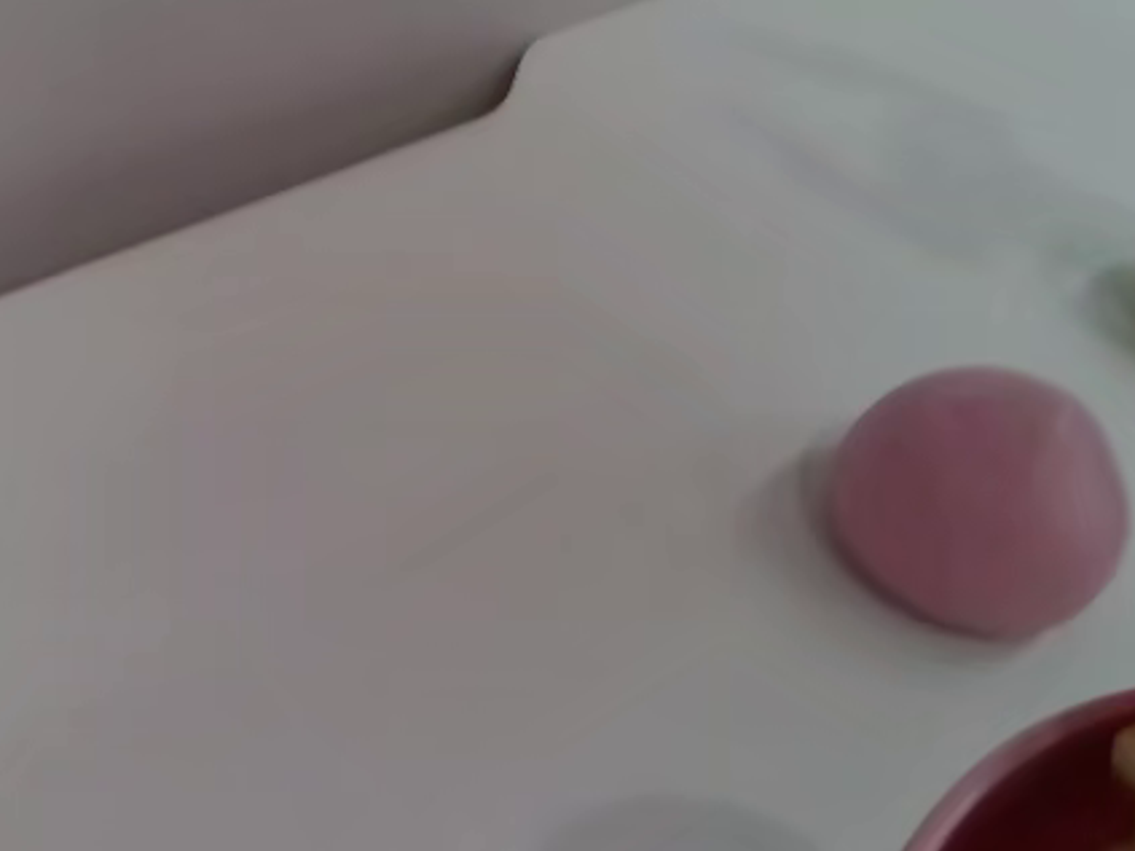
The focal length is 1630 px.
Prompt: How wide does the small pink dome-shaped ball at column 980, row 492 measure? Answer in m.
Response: about 0.061 meters

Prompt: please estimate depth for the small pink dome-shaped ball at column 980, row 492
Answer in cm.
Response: about 35.4 centimeters

